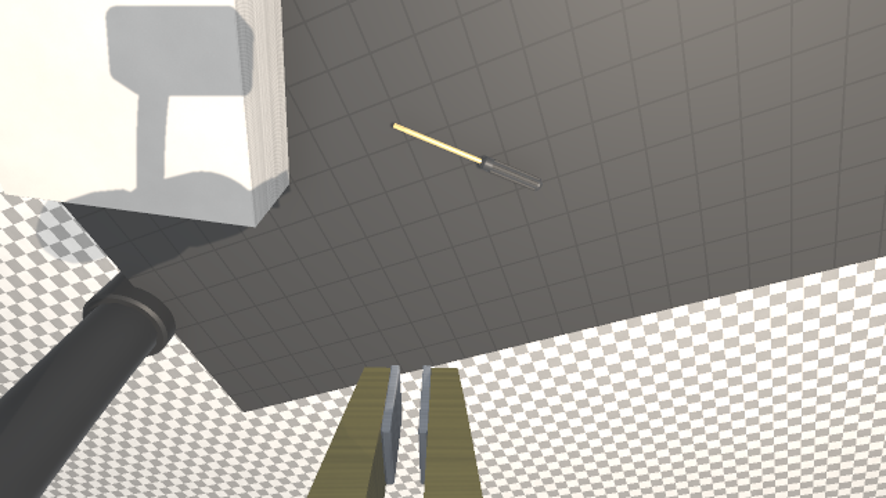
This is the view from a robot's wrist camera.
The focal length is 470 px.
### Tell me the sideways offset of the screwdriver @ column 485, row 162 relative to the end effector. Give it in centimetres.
4.1 right

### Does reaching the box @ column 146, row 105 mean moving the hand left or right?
left

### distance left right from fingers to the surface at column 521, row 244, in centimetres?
8.1 right

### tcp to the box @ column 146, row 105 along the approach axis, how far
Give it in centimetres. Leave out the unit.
22.7

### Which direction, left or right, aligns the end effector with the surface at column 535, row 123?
right

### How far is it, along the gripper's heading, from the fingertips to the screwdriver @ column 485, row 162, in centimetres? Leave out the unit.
29.9

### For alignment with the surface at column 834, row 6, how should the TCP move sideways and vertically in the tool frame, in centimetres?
29.0 right and 9.6 up

